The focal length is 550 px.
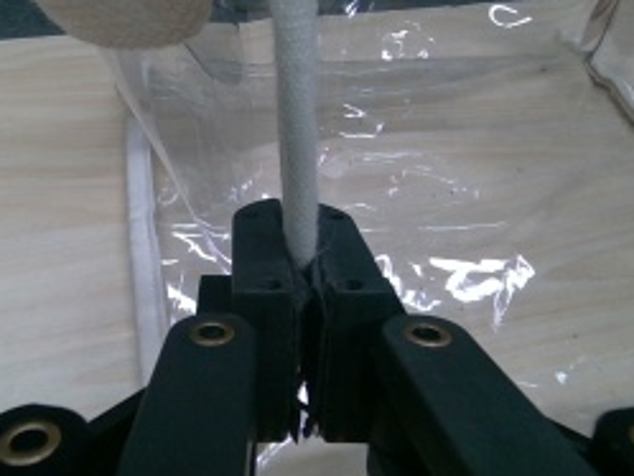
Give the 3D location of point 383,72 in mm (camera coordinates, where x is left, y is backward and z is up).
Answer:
(-33, -286, 85)

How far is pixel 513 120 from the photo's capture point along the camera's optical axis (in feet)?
0.921

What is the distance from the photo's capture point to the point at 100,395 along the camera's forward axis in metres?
0.175

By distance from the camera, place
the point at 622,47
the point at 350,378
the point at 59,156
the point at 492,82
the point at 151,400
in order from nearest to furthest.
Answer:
the point at 151,400
the point at 350,378
the point at 59,156
the point at 492,82
the point at 622,47

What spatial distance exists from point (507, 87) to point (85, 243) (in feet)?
0.724

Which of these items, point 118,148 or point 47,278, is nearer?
point 47,278

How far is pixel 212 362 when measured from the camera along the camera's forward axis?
0.068 metres

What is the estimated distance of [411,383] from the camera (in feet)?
0.222

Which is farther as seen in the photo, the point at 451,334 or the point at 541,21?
the point at 541,21

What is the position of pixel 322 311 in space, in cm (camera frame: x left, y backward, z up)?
(0.0, -8.6, -1.1)

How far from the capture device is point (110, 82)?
0.252 meters

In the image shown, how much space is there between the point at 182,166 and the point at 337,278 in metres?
0.156

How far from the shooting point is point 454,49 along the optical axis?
0.305 metres

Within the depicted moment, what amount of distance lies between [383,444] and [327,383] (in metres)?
0.011

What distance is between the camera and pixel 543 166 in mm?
267

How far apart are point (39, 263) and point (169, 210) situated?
5.4cm

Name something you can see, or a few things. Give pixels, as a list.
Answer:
- upright white trim strip (294, 108)

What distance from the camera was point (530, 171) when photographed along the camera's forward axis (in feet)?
0.864
